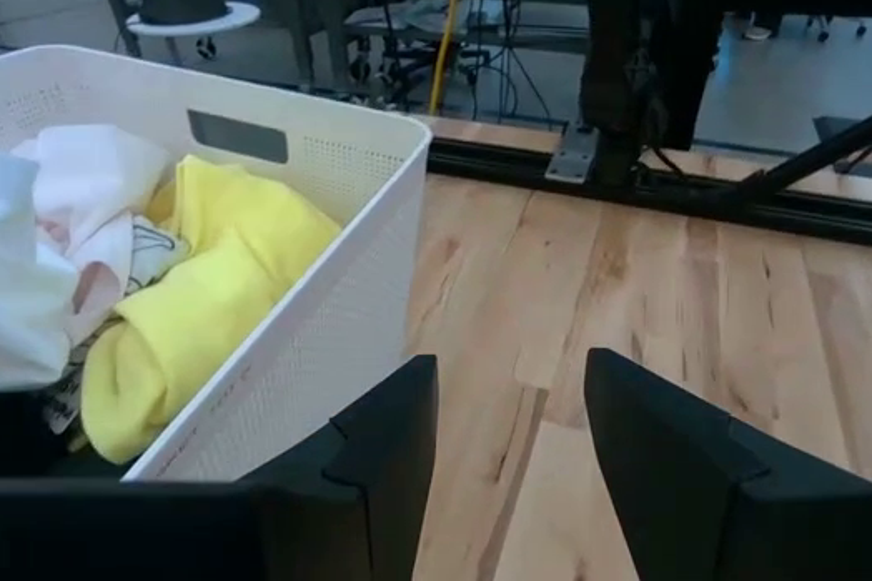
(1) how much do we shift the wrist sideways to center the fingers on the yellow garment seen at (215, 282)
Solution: left: 14.1 cm
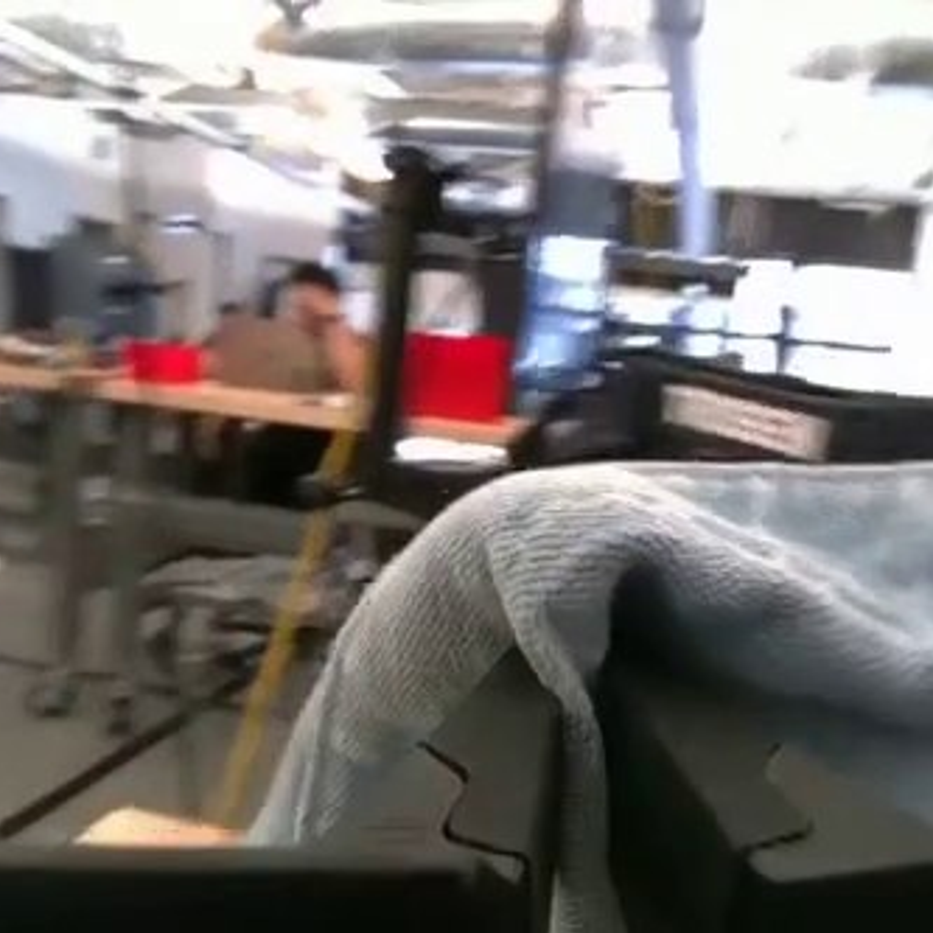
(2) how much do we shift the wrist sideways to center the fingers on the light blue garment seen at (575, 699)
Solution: left: 0.3 cm
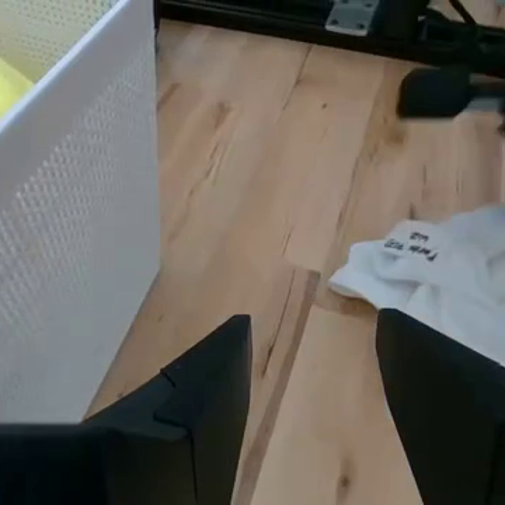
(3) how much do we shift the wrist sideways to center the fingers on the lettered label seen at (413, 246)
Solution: right: 9.4 cm
